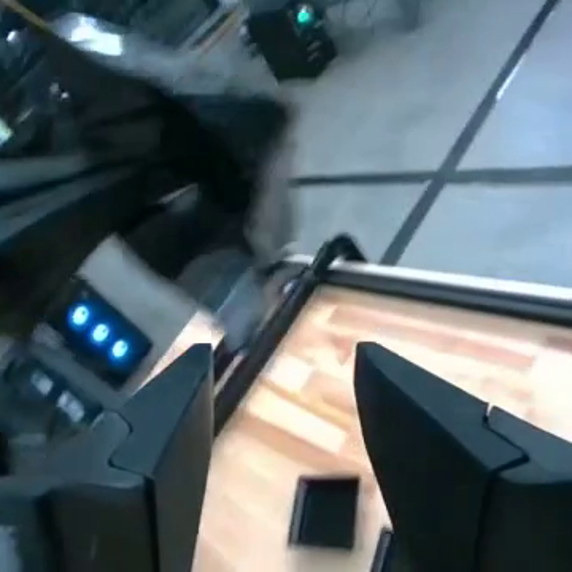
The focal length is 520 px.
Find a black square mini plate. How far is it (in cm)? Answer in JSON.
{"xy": [321, 529], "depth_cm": 43.9}
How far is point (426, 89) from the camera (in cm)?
260.8
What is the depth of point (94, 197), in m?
0.181
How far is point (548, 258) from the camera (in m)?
1.522
